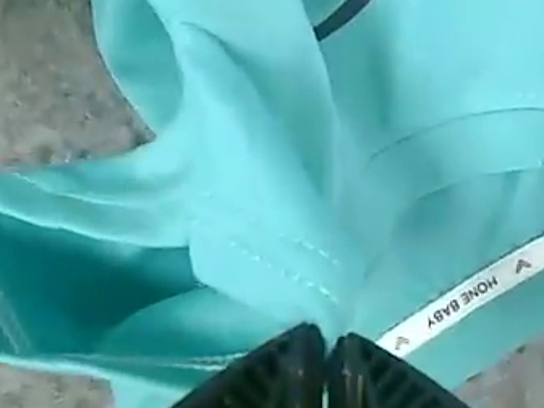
What's the camera's distance to the spot at (60, 68)?

22.2 cm

Tell me the distance from the camera to the spot at (70, 23).

22.0 cm

Camera-to-spot at (230, 397) range?

11.0 cm

distance from camera to the spot at (329, 379)?

12.7 cm

what's the real distance the spot at (60, 68) to the spot at (70, 23)

1.3 cm

In three-dimensional space, how far apart are the spot at (68, 72) and the spot at (230, 397)?

14.0 cm

